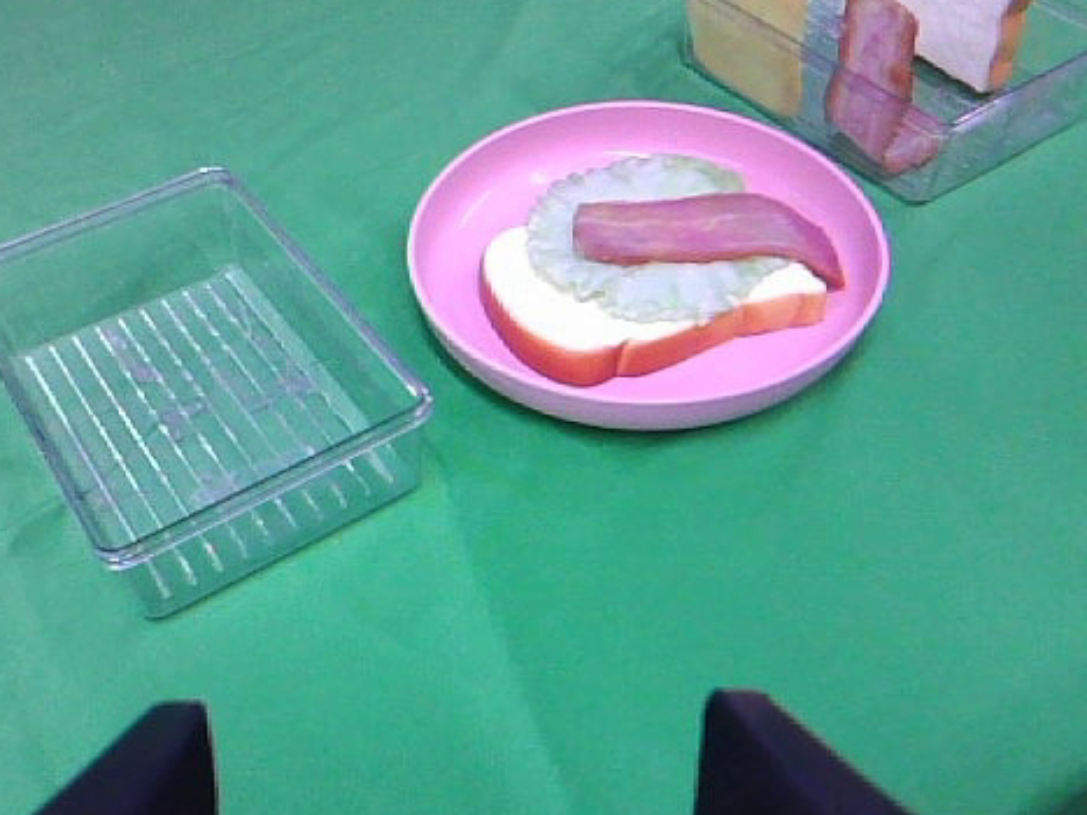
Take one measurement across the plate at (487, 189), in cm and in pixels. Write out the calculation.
True size ≈ 21.0 cm
Edge pixels: (408, 264), (887, 264)
Size in the image = 887 - 408 = 479 px
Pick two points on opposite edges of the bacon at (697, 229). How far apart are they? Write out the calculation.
True size ≈ 11.6 cm
Edge pixels: (576, 216), (830, 244)
Size in the image = √((830 - 576)² + (244 - 216)²) = 256 px
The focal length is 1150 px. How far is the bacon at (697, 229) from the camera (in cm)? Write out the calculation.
Depth = focal length · true size / size in the image = 1150 · 11.6 / 256 = 52.1 cm
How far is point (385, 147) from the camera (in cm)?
62.3
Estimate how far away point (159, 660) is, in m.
0.420
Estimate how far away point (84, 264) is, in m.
0.524
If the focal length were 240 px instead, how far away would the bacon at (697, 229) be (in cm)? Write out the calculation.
Depth = focal length · true size / size in the image = 240 · 11.6 / 256 = 10.9 cm
